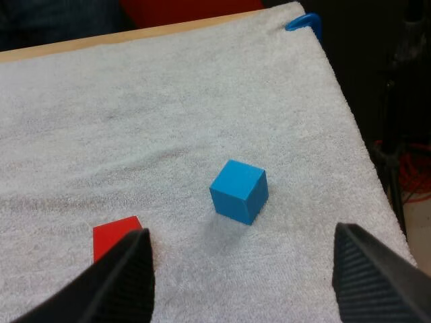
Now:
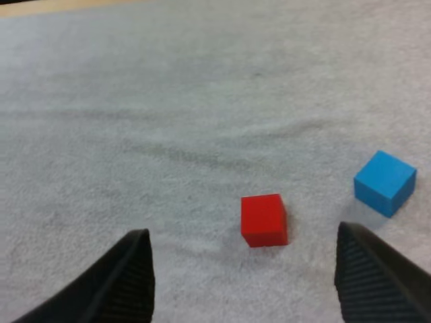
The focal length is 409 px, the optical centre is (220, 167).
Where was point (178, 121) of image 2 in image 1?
[22, 171]
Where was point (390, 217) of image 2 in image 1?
[250, 224]
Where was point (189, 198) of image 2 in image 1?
[35, 247]
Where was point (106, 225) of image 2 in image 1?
out of view
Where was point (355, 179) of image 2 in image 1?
[211, 188]
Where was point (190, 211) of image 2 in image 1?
[37, 261]
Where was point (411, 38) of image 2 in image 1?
[248, 74]
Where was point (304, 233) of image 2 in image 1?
[168, 258]
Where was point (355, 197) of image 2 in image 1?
[217, 212]
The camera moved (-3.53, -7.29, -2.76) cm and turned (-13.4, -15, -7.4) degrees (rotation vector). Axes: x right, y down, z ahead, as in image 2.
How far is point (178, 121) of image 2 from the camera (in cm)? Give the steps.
Same point in image 1: (22, 171)
Lens distortion: small
Without the rotation = (22, 171) rotated by (13.4, 15, 7.4) degrees = (145, 60)
Disparity in y = 60 - 121 = -61 px
Pixels from centre = 60 - 167 = -107 px
Depth = (focal length * move down - pixels from centre * move ahead) / disparity = (409 * (-7.29) - (-107) * (-2.76)) / (-61) = (-2981.61 - 295.32) / (-61) = -3276.93 / (-61) = 53.7 cm
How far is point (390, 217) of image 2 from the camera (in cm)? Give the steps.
Same point in image 1: (250, 224)
Lens distortion: small
Without the rotation = (250, 224) rotated by (13.4, 15, 7.4) degrees = (360, 139)
Disparity in y = 139 - 217 = -78 px
Pixels from centre = 139 - 167 = -28 px
Depth = (focal length * move down - pixels from centre * move ahead) / disparity = (409 * (-7.29) - (-28) * (-2.76)) / (-78) = (-2981.61 - 77.28) / (-78) = -3058.89 / (-78) = 39.2 cm
